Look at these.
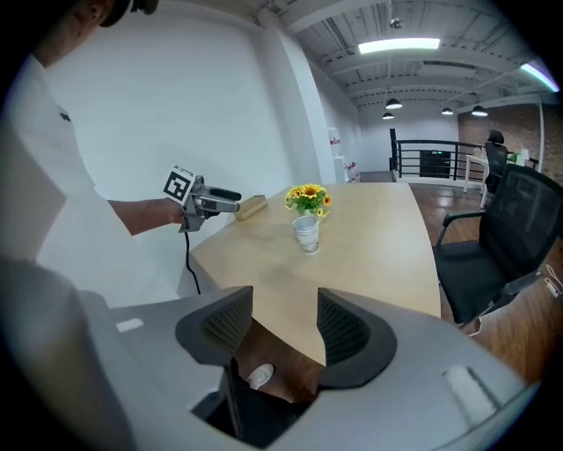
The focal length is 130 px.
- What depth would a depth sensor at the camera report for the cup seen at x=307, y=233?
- 371 millimeters
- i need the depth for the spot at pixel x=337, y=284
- 298 millimeters
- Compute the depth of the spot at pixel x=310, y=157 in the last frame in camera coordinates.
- 1280 millimeters
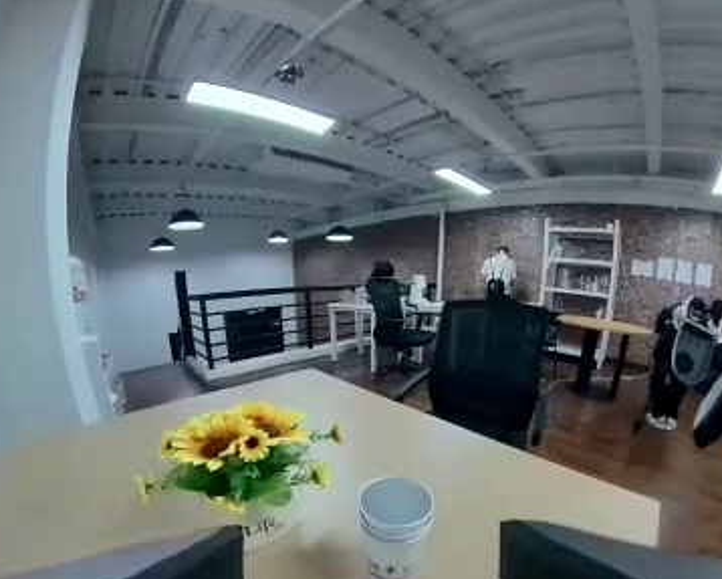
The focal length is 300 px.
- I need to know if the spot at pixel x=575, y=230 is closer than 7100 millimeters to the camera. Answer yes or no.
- yes
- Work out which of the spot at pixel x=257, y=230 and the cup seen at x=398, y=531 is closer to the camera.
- the cup seen at x=398, y=531
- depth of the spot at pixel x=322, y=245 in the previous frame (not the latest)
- 435 millimeters
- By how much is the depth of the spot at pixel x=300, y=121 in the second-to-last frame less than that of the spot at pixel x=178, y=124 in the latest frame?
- 1481 millimeters
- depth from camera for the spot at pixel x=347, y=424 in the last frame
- 598 millimeters
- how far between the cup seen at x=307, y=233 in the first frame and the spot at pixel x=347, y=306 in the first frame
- 303 millimeters
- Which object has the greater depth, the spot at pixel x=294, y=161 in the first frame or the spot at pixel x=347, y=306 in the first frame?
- the spot at pixel x=294, y=161 in the first frame
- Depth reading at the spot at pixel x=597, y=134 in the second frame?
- 3016 millimeters
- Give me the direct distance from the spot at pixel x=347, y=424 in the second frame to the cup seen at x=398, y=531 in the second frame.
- 409 millimeters
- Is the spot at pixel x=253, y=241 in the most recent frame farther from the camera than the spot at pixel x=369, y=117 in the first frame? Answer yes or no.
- yes
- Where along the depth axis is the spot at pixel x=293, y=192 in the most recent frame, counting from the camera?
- 5144 millimeters
